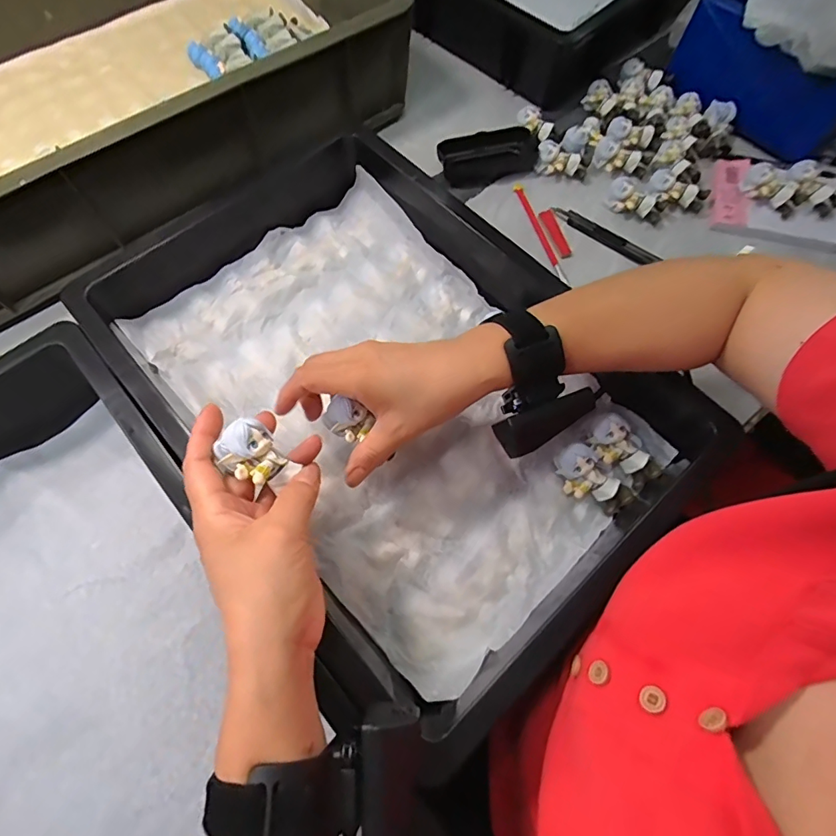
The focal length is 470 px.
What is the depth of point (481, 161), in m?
0.55
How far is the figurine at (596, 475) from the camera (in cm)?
38.2
